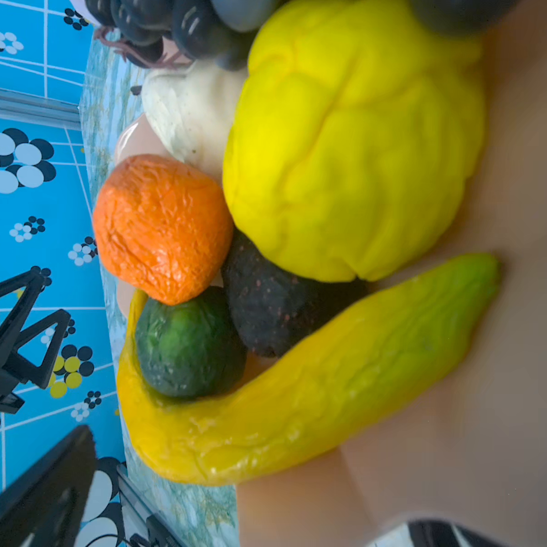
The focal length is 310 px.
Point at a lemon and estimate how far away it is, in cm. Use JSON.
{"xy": [358, 131], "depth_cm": 6.3}
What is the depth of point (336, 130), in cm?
6.4
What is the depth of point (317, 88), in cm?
6.4
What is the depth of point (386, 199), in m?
0.068
